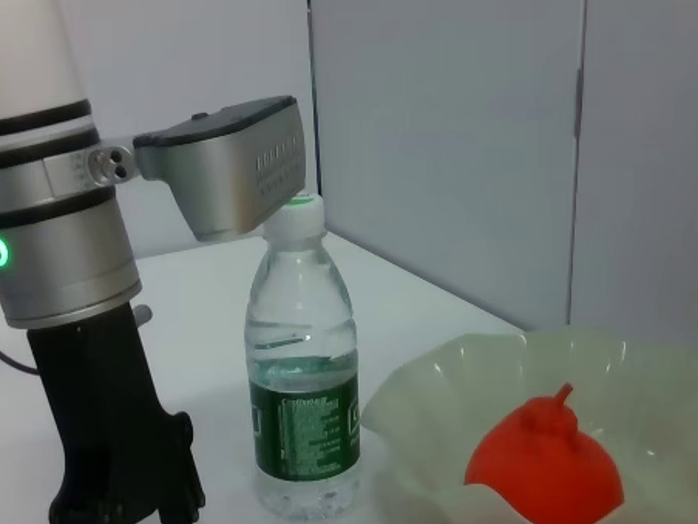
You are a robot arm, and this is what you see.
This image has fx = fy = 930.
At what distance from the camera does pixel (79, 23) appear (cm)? 87.4 centimetres, roughly.
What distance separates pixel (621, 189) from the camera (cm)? About 63.0 centimetres.
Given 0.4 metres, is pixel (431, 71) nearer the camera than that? No.
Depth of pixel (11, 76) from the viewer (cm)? Its depth is about 35.1 centimetres.
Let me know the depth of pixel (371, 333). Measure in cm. The camera is 76.2 centimetres from pixel (371, 333).
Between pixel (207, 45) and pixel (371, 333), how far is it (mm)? It's about 355 millimetres.
